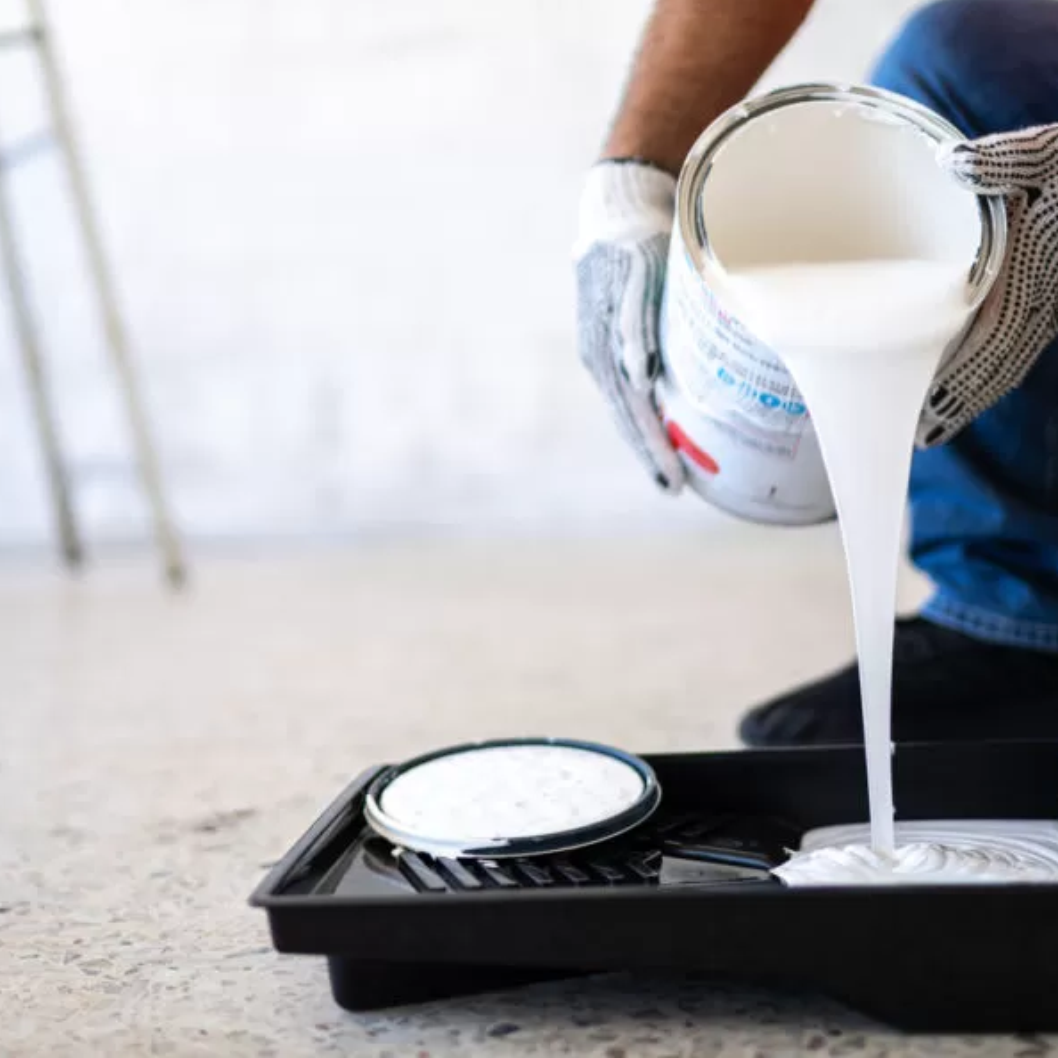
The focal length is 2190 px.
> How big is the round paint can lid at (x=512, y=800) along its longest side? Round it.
Around 15 cm, longest side.
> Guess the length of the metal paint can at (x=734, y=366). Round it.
I'd say 23 cm.
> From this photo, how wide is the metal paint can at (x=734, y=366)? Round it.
16 cm
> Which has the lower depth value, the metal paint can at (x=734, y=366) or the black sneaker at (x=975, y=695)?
The metal paint can is closer to the camera.
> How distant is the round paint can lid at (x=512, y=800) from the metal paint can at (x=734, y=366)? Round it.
About 25 cm, straight-line.
